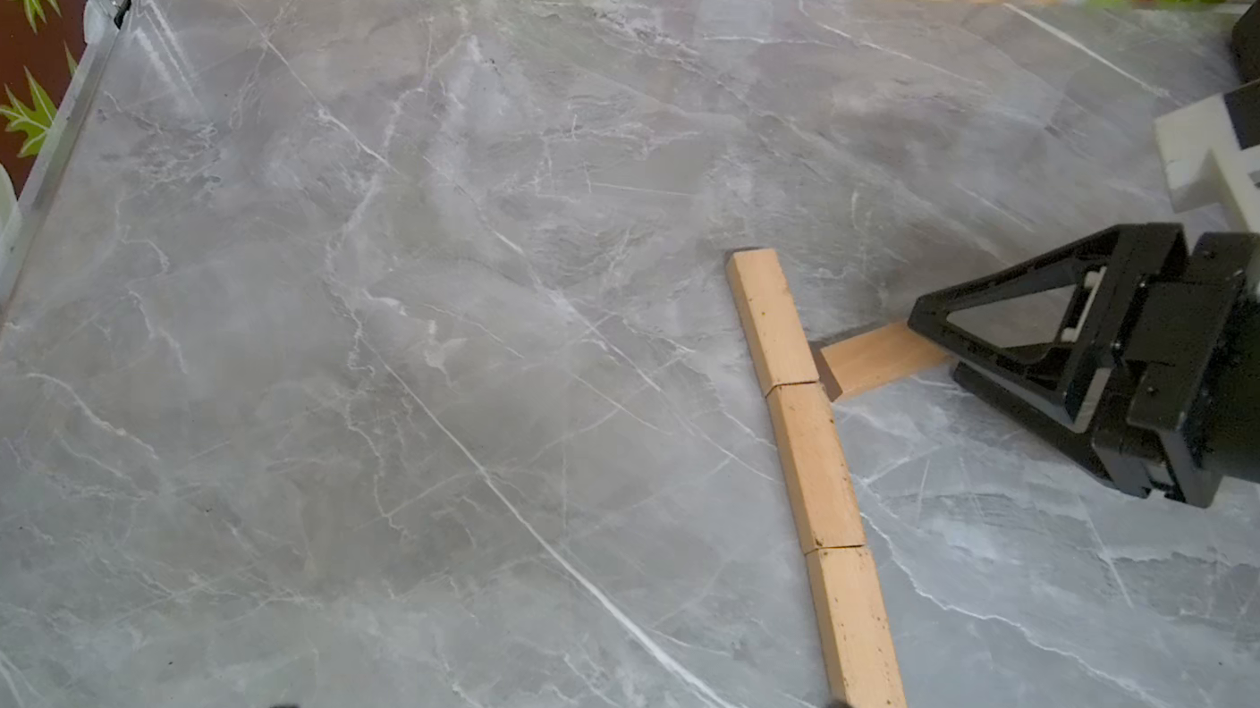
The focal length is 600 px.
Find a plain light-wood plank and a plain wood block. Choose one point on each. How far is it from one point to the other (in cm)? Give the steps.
Plain light-wood plank: pixel (783, 358), depth: about 30.3 cm
Plain wood block: pixel (813, 459), depth: about 28.3 cm
Gap across the image: about 4.6 cm
Depth gap = 30.3 - 28.3 = 2.0 cm
Total distance = sqrt(gap across the image^2 + depth gap^2) = sqrt(4.6^2 + 2.0^2) = 5.0 cm
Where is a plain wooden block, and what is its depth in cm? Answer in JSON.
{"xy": [873, 358], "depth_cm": 30.7}
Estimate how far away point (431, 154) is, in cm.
36.4
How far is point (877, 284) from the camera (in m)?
0.341
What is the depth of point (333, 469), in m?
0.287
